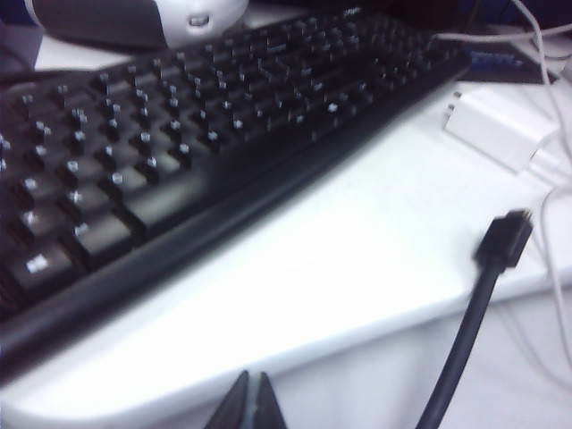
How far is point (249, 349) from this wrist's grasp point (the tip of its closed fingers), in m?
0.065

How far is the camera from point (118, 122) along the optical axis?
8.28 inches

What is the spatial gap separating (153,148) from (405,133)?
192 mm

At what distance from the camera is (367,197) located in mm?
245

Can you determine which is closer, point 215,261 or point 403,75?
point 215,261

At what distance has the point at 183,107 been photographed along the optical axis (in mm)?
230

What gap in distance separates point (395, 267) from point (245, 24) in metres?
0.310

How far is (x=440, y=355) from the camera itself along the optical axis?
208 millimetres

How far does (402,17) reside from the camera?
1.584 ft

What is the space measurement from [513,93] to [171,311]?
397mm

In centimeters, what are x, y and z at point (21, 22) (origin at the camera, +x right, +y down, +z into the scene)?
(-30.6, -21.7, 45.4)

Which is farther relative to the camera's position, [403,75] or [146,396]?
[403,75]

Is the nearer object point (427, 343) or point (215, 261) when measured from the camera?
point (215, 261)

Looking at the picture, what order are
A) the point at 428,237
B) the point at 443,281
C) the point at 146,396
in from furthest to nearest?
1. the point at 428,237
2. the point at 443,281
3. the point at 146,396

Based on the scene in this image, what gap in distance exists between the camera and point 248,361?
0.154m

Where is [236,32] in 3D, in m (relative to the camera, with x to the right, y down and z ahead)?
(-0.045, -0.143, 0.318)

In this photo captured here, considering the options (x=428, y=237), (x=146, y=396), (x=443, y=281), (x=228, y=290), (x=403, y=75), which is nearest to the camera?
(x=146, y=396)

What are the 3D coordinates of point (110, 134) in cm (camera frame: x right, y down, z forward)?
(-9.1, -4.0, 20.3)

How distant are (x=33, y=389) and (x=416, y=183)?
0.225 metres

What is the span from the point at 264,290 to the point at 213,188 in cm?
5.3

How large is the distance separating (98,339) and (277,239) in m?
0.091

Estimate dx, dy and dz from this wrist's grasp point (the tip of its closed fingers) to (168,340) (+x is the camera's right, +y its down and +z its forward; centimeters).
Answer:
(-3.8, 0.9, 5.8)

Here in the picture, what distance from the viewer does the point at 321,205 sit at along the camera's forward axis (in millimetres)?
233

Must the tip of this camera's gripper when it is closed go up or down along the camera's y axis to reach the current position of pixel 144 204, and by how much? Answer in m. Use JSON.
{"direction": "up", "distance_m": 0.043}

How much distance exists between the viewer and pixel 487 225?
0.809ft

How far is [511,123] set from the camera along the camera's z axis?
0.289m

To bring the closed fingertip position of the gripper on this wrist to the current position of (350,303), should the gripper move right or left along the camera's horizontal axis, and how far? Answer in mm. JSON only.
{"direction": "right", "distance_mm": 35}
